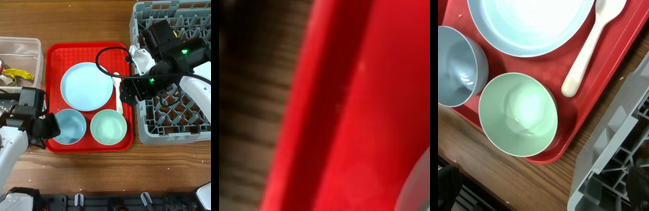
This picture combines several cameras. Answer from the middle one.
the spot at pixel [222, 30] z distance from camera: 0.123 m.
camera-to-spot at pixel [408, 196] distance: 0.123 m.
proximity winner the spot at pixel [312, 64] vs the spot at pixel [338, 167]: The spot at pixel [312, 64].
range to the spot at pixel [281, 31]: 0.123 m.
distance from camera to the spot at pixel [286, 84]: 0.126 m.
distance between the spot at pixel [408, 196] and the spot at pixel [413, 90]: 0.032 m.
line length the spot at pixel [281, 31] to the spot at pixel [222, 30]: 0.016 m.
